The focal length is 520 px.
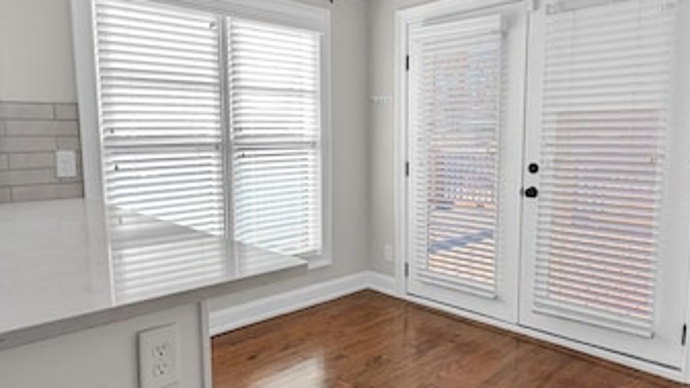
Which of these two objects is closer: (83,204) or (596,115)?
(83,204)

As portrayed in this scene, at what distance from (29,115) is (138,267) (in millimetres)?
1821

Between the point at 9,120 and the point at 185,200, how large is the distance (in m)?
0.97

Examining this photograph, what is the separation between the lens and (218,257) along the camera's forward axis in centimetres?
117

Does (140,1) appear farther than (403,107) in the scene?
No

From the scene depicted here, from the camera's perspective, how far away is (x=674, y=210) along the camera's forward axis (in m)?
2.56

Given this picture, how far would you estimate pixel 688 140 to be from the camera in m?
2.49

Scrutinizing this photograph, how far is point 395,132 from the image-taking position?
152 inches

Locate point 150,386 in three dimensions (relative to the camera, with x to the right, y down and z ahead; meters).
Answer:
(-0.38, 0.38, 1.01)

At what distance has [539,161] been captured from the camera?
3015 mm

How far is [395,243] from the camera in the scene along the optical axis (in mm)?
3949

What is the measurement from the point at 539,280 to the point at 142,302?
2.70m

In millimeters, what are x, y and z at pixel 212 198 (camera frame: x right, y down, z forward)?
(-811, 26, 3193)

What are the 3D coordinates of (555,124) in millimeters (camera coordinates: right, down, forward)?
(1206, -398, 2916)

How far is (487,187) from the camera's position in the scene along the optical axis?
10.9 ft

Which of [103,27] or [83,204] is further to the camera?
[103,27]

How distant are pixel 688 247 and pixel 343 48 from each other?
255 cm

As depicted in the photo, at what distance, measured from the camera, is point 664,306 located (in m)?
2.63

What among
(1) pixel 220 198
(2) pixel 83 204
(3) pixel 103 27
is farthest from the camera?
(1) pixel 220 198

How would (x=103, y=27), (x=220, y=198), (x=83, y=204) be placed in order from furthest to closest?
(x=220, y=198)
(x=103, y=27)
(x=83, y=204)

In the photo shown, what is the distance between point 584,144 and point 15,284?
8.86 feet

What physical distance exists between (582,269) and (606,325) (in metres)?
0.32

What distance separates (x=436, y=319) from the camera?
354 cm
